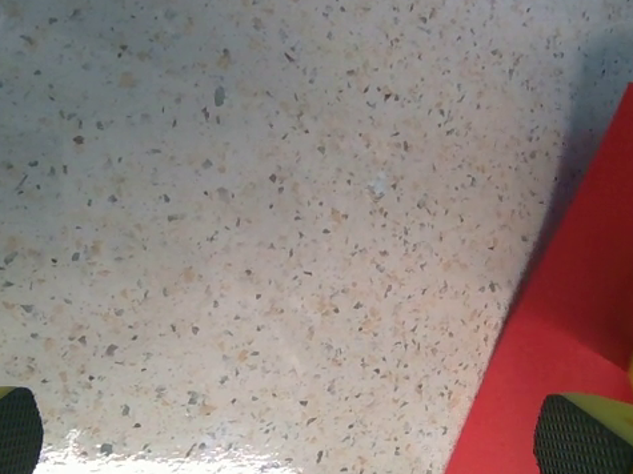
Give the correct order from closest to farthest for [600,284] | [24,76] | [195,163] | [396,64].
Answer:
[24,76] < [195,163] < [396,64] < [600,284]

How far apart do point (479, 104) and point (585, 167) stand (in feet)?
0.24

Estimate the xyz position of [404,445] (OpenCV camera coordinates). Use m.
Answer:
(0.033, 0.079, 0.202)

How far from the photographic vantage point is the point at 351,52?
17.0 centimetres

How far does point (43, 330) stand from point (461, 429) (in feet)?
0.54

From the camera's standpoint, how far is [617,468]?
0.246 feet

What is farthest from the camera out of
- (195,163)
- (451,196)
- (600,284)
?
(600,284)

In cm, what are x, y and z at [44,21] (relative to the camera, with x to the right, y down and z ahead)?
(-6.8, -5.4, 12.2)

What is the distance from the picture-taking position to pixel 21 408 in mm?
85

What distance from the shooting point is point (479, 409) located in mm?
221

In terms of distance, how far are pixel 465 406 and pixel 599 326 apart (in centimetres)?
6.4

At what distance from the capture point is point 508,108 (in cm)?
21.2

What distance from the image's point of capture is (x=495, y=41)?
204mm

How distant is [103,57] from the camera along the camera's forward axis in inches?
5.14

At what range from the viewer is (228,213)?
0.15 m

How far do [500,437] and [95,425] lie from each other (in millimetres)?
163

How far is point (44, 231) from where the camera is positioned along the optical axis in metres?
0.13

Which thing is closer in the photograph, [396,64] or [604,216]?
[396,64]

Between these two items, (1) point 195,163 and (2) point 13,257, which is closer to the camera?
(2) point 13,257

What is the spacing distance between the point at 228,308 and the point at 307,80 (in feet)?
0.25

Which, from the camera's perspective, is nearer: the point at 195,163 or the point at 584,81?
the point at 195,163

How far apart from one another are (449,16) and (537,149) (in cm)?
7.1

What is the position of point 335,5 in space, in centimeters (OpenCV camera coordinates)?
(0.6, -7.4, 16.5)
